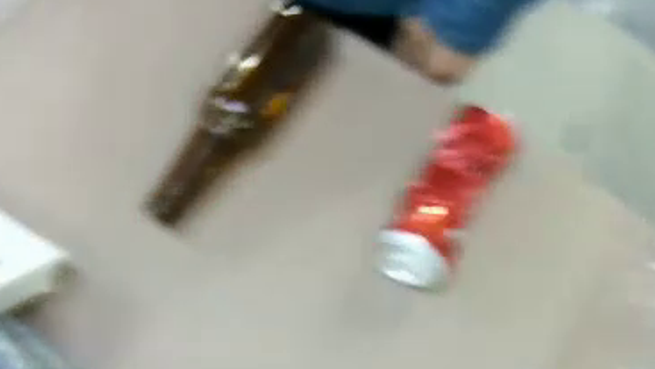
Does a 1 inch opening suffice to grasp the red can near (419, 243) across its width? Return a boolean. False
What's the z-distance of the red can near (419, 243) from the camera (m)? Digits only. 0.415
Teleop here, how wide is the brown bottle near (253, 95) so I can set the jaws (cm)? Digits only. 5.0
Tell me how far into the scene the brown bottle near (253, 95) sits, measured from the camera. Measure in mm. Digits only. 452
